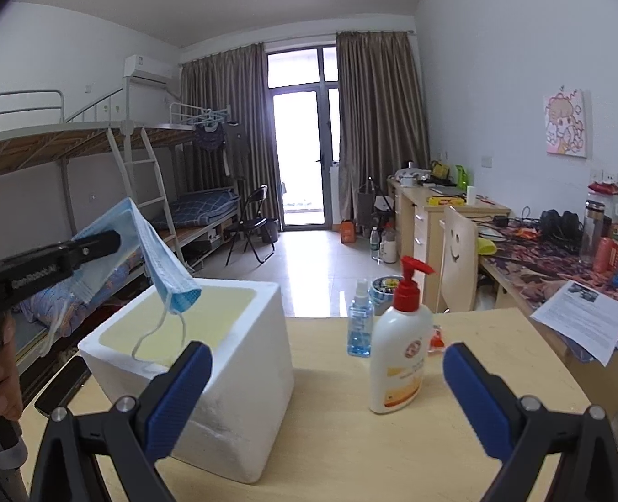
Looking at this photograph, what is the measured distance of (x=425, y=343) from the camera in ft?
0.893

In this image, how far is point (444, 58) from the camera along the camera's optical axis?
6.658ft

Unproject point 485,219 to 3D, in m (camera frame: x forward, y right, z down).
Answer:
(1.032, 0.755, -0.143)

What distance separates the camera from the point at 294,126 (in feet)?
11.576

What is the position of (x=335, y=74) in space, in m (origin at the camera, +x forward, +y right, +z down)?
(3.204, 0.312, -2.367)

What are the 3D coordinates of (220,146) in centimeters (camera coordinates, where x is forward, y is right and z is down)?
(292.2, -101.3, -119.0)

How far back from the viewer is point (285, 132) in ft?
11.707

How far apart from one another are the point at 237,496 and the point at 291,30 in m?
4.247

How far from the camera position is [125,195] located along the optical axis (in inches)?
104.04

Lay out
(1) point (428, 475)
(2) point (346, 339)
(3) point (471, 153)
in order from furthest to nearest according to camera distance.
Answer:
(3) point (471, 153)
(2) point (346, 339)
(1) point (428, 475)

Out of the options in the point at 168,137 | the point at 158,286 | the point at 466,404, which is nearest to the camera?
the point at 466,404

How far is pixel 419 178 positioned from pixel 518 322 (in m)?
2.328

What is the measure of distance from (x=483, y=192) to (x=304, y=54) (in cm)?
301.6

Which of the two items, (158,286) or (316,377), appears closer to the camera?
(158,286)

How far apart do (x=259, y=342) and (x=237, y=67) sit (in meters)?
4.018

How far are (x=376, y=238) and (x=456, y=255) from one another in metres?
1.872

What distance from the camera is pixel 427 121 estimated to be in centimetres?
302.7

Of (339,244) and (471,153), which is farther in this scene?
(339,244)

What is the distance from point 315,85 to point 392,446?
390.5cm

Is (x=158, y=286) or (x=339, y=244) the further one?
(x=339, y=244)

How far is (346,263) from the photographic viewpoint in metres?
2.709

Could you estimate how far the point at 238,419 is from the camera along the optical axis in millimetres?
196

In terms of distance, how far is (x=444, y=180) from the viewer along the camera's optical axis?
237.6 cm
